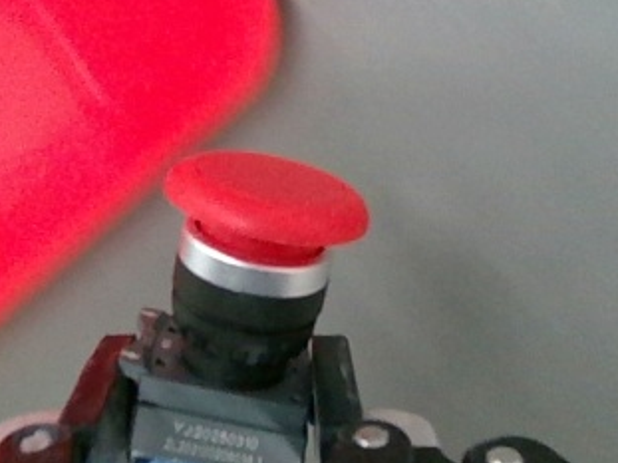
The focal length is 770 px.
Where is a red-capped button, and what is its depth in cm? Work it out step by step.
Pixel: (261, 207)
Edge pixels: (172, 199), (368, 217)
Apparent span = sqrt((368 - 172)**2 + (217 - 199)**2) = 197 px
Physical span ~ 3.7 cm
Distance = focal length * physical span / apparent span = 770 * 3.7 / 197 = 14.5 cm
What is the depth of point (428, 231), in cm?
28.8
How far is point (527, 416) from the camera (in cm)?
29.1
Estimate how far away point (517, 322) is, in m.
0.285
